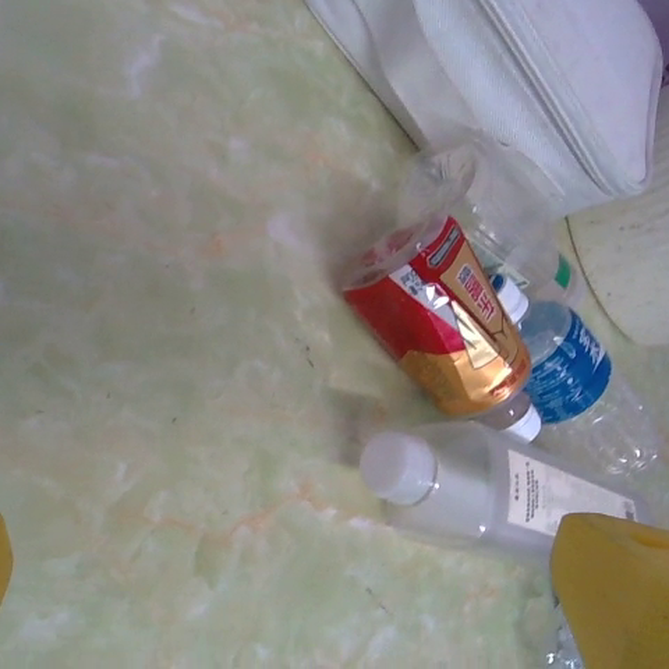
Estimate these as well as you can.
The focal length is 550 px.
**Question:** Which way should the camera pan to push the white case at (556,77) out of the frame as quickly as possible: left or right?
**Answer:** left

**Question:** Measuring the gap starting at the white cap at (399,463) and ending at the gripper, which direction would the ruler point, from the camera's view, right or left?
**Answer:** left

**Question:** Seen from the camera, does reaching the white cap at (399,463) from its left put the hand between the blue-labelled bottle at (587,404) and the white cap at (399,463)?
**Answer:** no

**Question:** Hit the white case at (556,77) sideways toward the nearest side edge of the frame. Which way is that, right or left?
**Answer:** right

